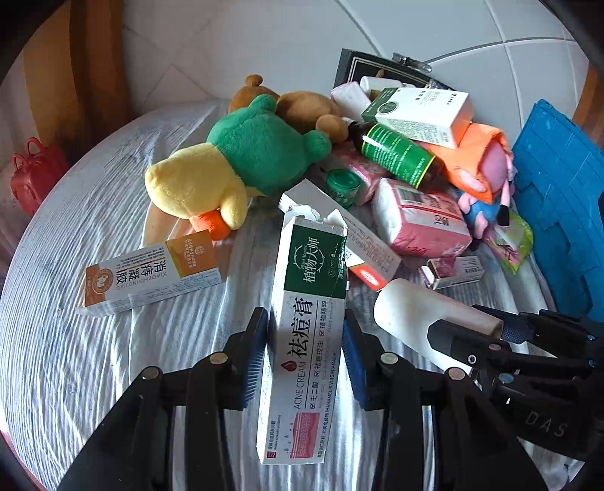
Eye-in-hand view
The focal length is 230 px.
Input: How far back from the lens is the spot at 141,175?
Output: I'd estimate 287 millimetres.
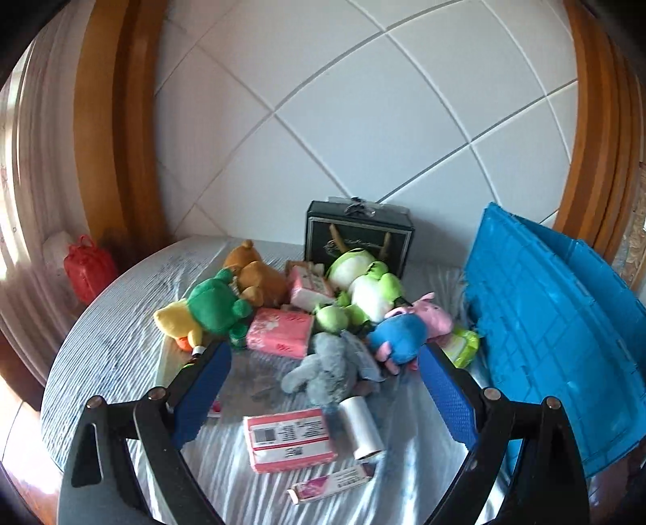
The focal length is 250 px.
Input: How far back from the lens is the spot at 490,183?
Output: I'd estimate 633 millimetres.
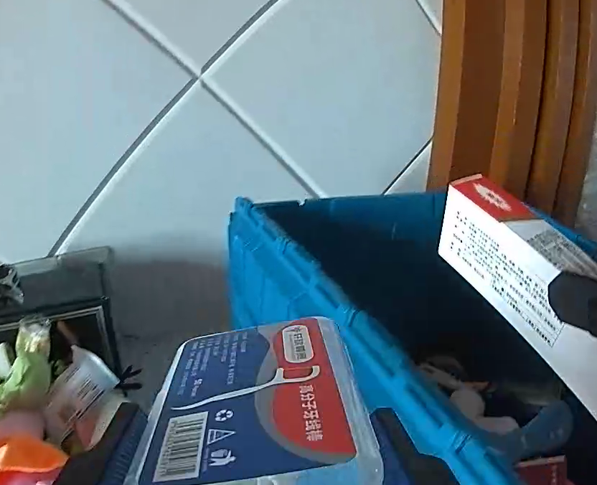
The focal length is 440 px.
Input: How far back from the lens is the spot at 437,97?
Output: I'd estimate 755 millimetres.
